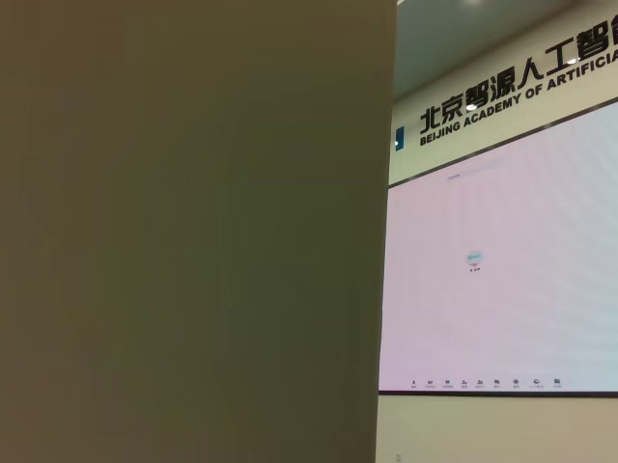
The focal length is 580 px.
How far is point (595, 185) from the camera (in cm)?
399.5
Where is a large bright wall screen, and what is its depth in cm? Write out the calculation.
Pixel: (502, 259)
Endpoints: (498, 148), (498, 392)
Size in the image = 392 - 148 = 244 px
True size ≈ 195.4 cm
Depth = focal length · true size / size in the image = 580 · 195.4 / 244 = 464.5 cm
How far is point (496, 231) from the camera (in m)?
4.496
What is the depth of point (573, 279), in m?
4.065
